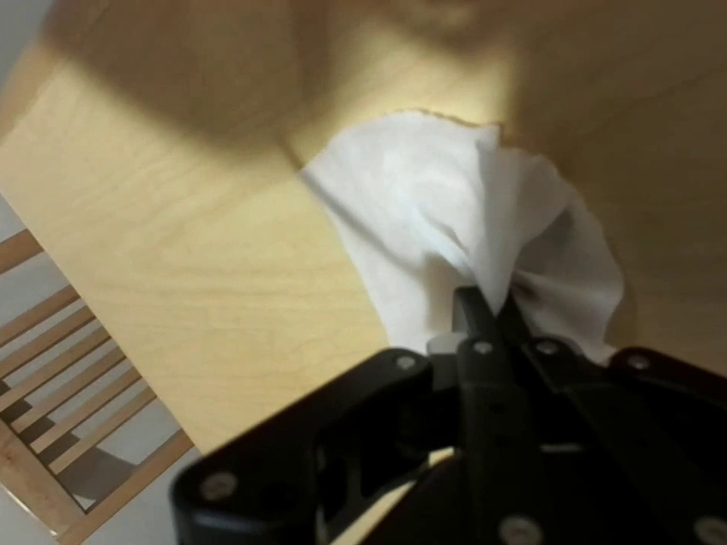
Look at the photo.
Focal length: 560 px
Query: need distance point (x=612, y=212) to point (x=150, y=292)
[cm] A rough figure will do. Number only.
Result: 29
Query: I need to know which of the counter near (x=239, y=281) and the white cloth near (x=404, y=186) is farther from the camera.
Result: counter
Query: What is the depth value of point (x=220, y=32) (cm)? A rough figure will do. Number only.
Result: 18
